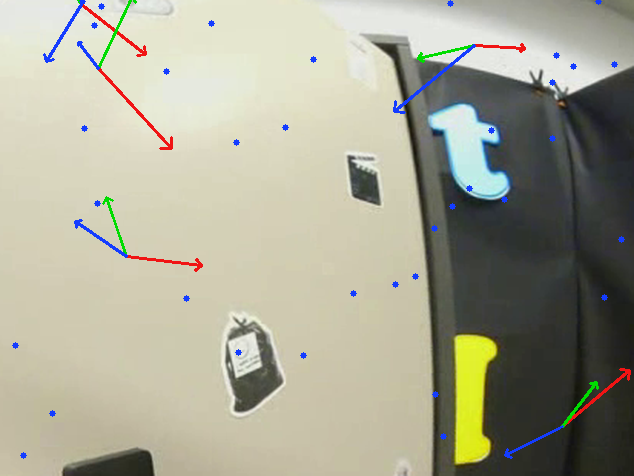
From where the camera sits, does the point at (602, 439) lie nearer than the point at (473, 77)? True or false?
True.
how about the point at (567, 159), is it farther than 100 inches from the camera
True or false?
False.
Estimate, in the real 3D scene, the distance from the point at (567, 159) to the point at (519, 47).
Approx. 16.4 inches.
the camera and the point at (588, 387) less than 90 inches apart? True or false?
True.
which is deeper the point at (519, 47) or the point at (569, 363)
The point at (519, 47).
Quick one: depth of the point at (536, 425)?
Approx. 39.9 inches.
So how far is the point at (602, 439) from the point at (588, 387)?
Approx. 5.9 inches.
